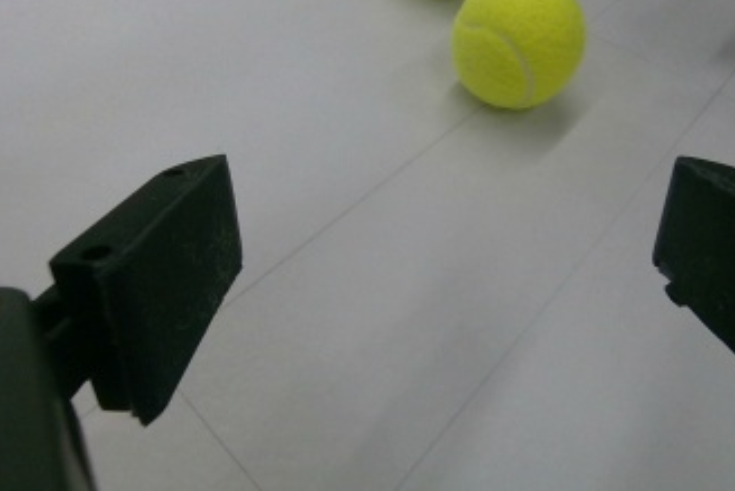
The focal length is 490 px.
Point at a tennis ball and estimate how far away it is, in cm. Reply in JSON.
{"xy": [520, 21], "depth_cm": 21.7}
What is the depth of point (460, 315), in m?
0.187
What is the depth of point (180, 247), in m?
0.077
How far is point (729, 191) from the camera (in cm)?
7.8
